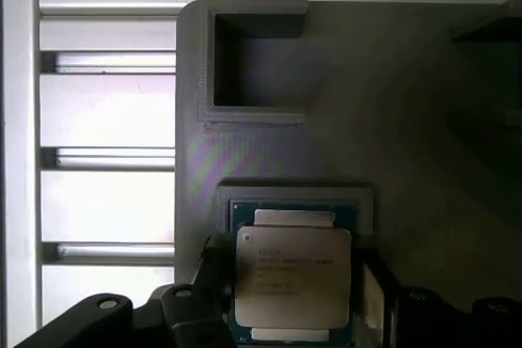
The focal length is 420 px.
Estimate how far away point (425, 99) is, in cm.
16.4
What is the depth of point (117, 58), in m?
0.17
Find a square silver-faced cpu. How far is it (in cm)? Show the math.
Location: (294, 271)
Edge pixels: (237, 281), (350, 281)
Span in the image = 350 - 237 = 113 px
Real span ≈ 4.2 cm
Distance = focal length × real span / span in the image = 420 × 4.2 / 113 = 15.6 cm
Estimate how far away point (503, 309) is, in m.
0.10
